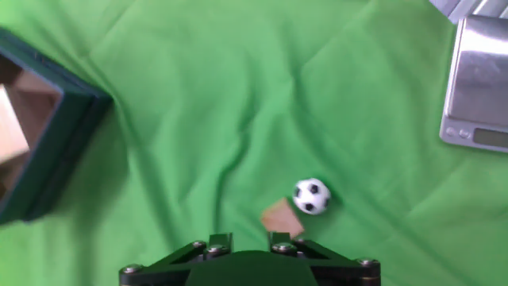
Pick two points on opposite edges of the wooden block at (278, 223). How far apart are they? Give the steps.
True size ≈ 3.1 cm
Edge pixels: (267, 230), (295, 214)
Apparent size = √((295 − 267)² + (230 − 214)²) = 32 px
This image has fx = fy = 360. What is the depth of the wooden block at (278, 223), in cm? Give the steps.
Depth = focal length × true size / apparent size = 360 × 3.1 / 32 = 34.9 cm
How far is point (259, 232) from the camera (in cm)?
37.7
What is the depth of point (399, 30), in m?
0.359
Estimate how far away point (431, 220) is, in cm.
36.2
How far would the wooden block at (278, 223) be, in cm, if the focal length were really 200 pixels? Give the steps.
Depth = focal length × true size / apparent size = 200 × 3.1 / 32 = 19.4 cm
